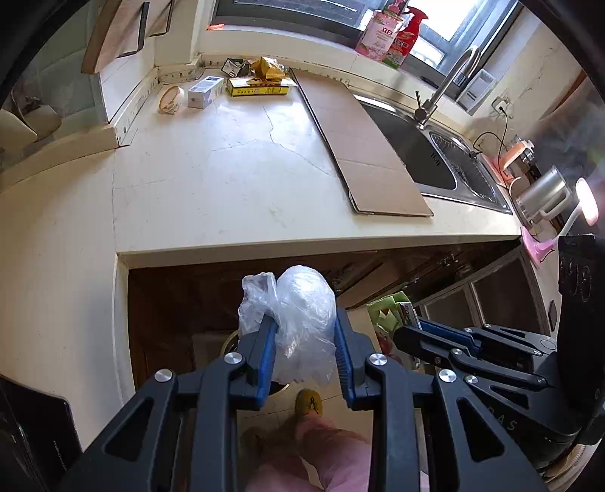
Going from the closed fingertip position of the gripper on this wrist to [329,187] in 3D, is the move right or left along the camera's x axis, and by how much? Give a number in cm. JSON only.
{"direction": "right", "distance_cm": 3.8}

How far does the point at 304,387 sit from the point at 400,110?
43.83 inches

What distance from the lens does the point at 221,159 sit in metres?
0.280

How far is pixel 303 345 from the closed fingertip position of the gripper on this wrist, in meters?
0.029

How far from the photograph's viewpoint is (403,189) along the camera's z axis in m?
0.356

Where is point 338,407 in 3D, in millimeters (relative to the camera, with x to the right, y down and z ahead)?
(159, 663, 860)

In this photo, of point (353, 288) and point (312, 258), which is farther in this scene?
point (353, 288)

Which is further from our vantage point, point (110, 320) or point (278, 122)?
point (278, 122)

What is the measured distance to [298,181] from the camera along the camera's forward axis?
0.980 ft

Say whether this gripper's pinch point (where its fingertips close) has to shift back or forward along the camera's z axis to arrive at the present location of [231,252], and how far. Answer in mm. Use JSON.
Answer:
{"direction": "forward", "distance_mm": 113}

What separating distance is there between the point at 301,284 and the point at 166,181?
235mm

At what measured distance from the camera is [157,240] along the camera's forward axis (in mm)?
208

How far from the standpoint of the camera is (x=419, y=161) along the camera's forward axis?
0.642m

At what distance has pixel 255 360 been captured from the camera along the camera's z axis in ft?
0.251

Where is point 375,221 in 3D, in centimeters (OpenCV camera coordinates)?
(10.1, -4.7, 30.7)

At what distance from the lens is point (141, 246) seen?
0.200 metres

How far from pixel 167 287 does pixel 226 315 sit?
273 millimetres

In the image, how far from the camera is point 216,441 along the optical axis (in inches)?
1.63

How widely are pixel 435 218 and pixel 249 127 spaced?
1.163ft

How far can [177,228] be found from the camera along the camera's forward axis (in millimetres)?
221

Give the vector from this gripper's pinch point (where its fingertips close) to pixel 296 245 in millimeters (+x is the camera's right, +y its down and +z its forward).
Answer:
(-6, -47, 134)

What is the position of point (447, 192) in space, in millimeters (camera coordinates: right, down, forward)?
(328, -143, 439)

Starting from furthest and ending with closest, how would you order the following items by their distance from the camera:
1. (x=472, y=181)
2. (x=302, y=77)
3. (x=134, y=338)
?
(x=472, y=181)
(x=302, y=77)
(x=134, y=338)

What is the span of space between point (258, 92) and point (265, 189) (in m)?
0.274

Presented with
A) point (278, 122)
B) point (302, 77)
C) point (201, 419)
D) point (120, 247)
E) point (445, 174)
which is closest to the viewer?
point (201, 419)

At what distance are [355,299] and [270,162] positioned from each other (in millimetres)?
602

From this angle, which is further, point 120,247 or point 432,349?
point 120,247
